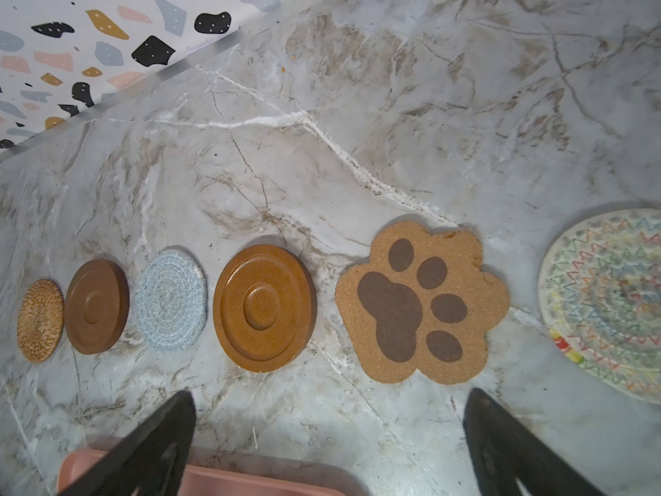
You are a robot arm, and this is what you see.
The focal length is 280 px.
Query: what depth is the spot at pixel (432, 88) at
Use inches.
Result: About 9.2 in.
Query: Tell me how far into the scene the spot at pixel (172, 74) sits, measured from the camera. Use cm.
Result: About 37.1 cm.
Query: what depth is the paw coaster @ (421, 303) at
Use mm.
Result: About 212 mm.
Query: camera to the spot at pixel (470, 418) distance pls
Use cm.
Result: About 9.2 cm.
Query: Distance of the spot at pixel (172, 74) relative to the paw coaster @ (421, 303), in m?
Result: About 0.414 m.
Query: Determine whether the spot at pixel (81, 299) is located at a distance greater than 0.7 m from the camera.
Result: No.
